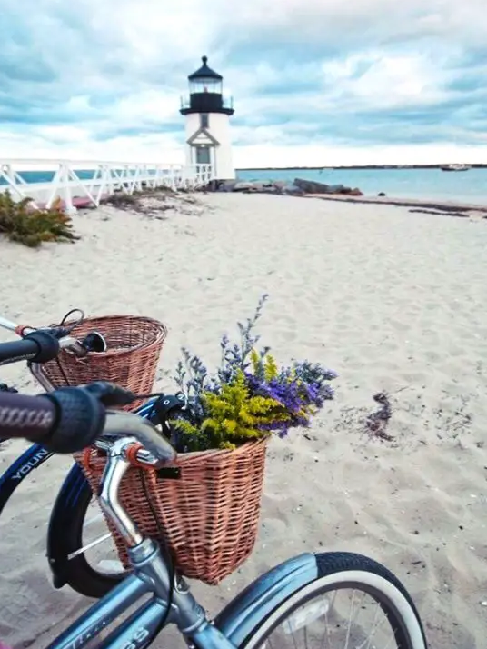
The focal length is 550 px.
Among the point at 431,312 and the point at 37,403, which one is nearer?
the point at 37,403

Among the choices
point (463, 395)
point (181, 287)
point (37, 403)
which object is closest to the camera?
point (37, 403)

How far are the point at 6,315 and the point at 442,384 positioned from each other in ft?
13.1

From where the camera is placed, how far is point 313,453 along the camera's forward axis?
3119 millimetres

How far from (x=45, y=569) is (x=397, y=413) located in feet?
7.30

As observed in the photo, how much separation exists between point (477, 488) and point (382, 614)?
120 cm

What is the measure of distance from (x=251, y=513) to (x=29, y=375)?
10.6 feet

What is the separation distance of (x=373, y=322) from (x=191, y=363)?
4050 mm

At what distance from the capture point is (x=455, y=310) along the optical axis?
5.60 m

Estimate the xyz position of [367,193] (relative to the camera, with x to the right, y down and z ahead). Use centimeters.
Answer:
(945, -1001, 4170)

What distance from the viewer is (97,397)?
2.54 feet

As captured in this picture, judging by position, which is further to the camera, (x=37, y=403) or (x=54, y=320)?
(x=54, y=320)

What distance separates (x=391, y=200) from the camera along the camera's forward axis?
72.7 feet

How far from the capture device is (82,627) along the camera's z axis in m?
1.08

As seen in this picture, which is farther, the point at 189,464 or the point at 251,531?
the point at 251,531

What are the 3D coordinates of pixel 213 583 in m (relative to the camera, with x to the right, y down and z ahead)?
(-0.07, 0.61, 1.28)

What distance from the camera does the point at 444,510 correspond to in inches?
103

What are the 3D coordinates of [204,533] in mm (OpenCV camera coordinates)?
(-85, 456, 1197)

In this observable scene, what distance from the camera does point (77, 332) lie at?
197 cm

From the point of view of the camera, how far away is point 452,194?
36579mm

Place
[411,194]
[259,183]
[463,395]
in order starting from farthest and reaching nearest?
[411,194]
[259,183]
[463,395]

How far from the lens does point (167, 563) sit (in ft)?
3.68

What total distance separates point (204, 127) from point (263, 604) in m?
29.6
